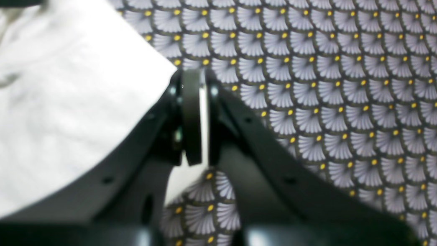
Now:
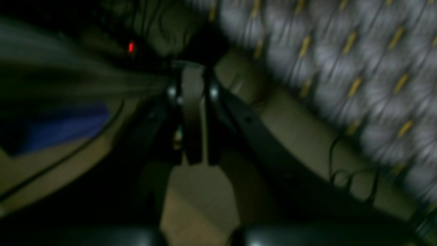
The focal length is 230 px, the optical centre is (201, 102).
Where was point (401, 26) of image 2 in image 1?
out of view
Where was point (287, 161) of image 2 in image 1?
on the gripper
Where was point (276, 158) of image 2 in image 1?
on the gripper
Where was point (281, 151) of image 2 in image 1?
on the gripper
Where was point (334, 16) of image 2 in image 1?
out of view
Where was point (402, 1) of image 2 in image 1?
out of view
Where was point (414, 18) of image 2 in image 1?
out of view
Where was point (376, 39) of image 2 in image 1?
out of view
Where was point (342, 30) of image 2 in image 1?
out of view
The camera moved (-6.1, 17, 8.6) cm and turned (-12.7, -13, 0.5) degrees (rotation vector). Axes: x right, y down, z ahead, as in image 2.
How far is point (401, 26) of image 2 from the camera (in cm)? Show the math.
Same point in image 1: out of view, so can't triangulate
Depth ≈ 13.5 cm
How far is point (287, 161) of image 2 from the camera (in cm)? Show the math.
Same point in image 1: it moves with the camera, so can't triangulate
Depth ≈ 6.4 cm
